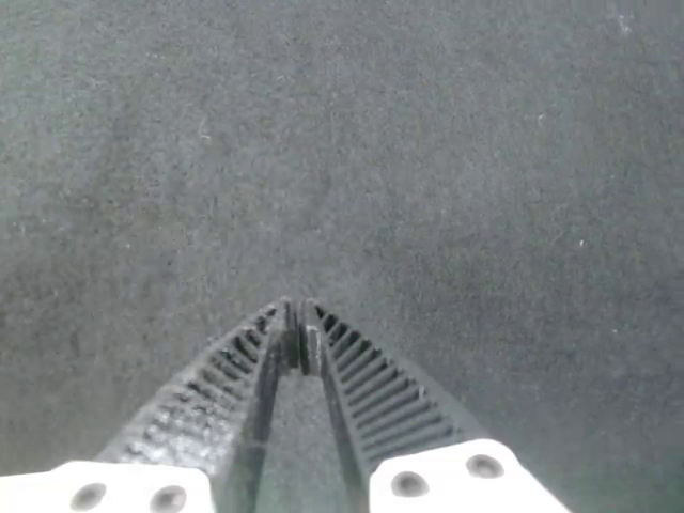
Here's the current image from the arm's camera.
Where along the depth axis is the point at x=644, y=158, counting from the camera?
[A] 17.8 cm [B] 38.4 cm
[A]
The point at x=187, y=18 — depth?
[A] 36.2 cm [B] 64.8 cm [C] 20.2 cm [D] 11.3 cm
[C]
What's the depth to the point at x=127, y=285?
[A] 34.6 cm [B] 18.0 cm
[B]
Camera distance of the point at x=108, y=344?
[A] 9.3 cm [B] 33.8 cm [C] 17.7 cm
[C]
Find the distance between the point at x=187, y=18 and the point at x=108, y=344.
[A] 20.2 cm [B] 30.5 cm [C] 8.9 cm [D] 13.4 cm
[D]
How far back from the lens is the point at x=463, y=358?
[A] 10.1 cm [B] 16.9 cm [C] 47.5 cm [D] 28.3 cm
[B]
